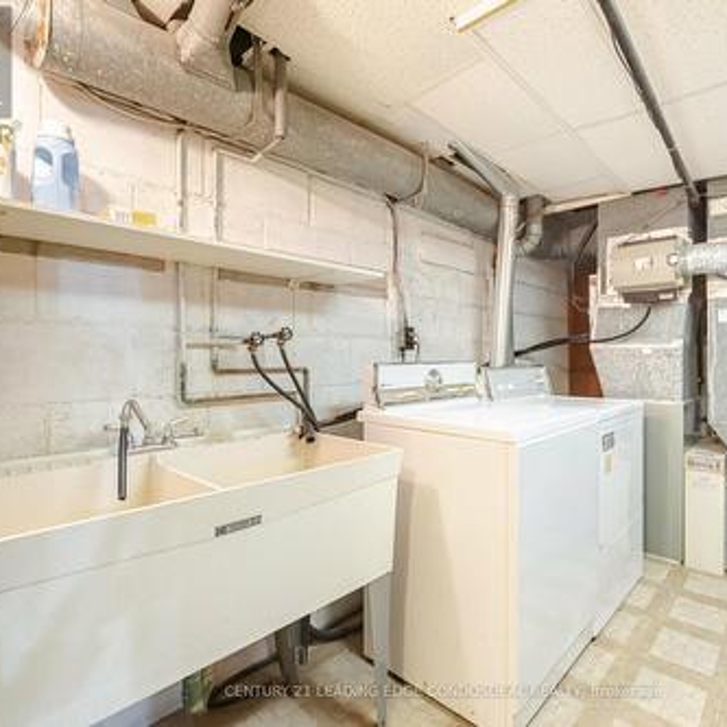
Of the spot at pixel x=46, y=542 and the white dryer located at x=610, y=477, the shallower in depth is the spot at pixel x=46, y=542.
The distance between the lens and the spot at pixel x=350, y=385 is 2.43 meters.
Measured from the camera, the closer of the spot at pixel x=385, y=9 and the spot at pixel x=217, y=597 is the spot at pixel x=217, y=597.
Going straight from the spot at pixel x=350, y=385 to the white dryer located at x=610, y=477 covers 1.20 meters.
